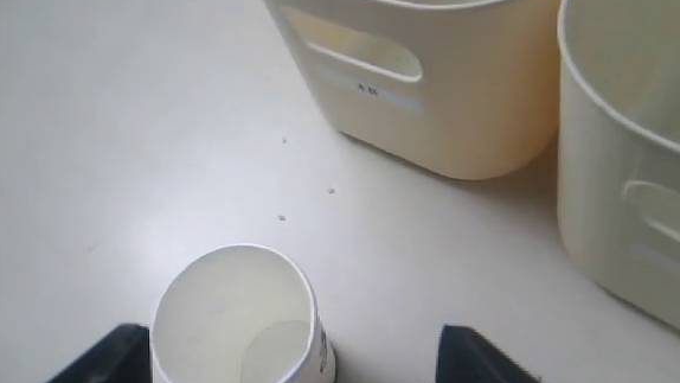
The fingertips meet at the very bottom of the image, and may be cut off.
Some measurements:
In this wrist-cam shot, is the paper cup right of the fingers?
(A) No
(B) Yes
A
How far must the jaws travel forward to reach the level of the paper cup?
(A) 19.4 inches
(B) 7.0 inches
(C) 11.7 inches
B
